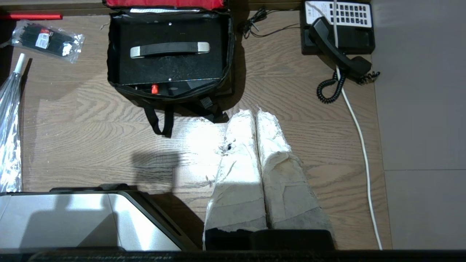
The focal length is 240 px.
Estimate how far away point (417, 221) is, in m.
0.55
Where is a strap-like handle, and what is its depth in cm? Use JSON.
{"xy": [149, 110], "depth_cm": 59.6}
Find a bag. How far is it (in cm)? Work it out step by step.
Position in the image: (180, 37)
Opposite edges: (107, 68), (232, 68)
Apparent size = 232 - 107 = 125 px
True size ≈ 30.7 cm
Depth = focal length × true size / apparent size = 240 × 30.7 / 125 = 58.9 cm
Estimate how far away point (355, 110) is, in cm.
69.8
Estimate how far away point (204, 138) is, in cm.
70.3
